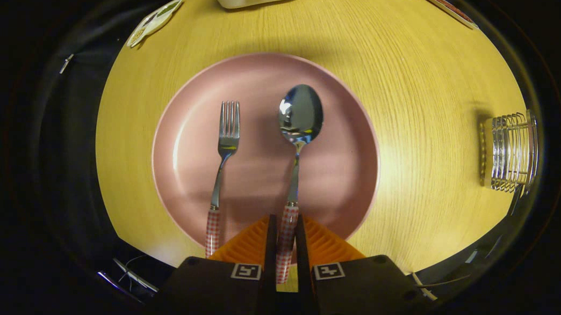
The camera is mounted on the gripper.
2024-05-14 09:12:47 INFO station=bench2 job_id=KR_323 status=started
### Estimate the real-world distance between the fork near (224, 153) and the pink plate near (339, 176).
106mm

### How much distance lies between the table near (423, 74) and the point at (355, 240), point to point?
221mm

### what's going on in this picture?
a gripper with orange fingers is at the handle of a spoon over a pink plate, with a fork beside it on a light wooden table.

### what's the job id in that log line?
KR_323

### Can you tell how far the spoon near (299, 128) is from the camera?
144mm

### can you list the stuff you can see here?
there's a pink plate, a fork, a spoon, a wire rack-like thing, a light wooden table and a gripper with orange fingers.

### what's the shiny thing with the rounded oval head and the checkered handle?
it's a metal spoon.

### What depth does the camera see the table near (423, 74) at?
123mm

